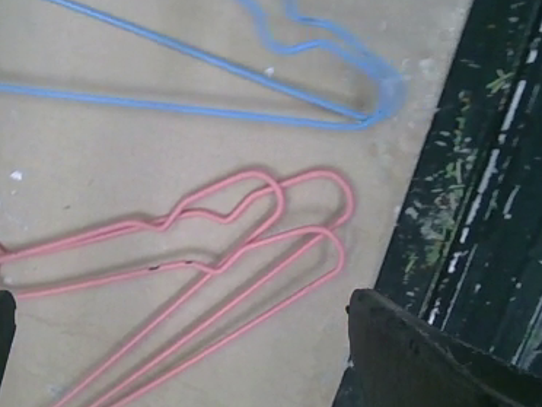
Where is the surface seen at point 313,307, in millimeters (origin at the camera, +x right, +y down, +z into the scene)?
(26, 65, 363)

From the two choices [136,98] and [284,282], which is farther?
[284,282]

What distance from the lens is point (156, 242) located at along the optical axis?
1.144 ft

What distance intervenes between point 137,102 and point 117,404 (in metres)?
0.203

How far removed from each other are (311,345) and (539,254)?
5.83 inches

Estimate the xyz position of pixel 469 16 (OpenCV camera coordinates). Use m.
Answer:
(0.109, -0.103, 0.324)

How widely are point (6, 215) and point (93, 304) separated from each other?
7.9cm

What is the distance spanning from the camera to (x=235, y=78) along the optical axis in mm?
326

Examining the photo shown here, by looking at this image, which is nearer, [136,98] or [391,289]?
[136,98]

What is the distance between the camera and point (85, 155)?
1.095 feet

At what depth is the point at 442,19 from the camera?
0.324 m

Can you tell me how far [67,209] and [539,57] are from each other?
286mm

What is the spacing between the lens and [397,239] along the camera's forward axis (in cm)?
36.8

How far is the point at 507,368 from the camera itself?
9.7 cm

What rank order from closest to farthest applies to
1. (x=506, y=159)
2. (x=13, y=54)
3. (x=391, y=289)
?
1. (x=13, y=54)
2. (x=506, y=159)
3. (x=391, y=289)

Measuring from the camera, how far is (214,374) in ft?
1.223

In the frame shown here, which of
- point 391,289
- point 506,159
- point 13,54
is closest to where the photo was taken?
point 13,54

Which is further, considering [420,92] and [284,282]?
[284,282]

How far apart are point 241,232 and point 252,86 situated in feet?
0.289

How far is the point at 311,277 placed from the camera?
358mm

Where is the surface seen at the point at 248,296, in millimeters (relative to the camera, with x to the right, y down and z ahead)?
(-15, 59, 360)

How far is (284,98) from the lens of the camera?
0.331 m

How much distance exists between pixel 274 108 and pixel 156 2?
0.090 m
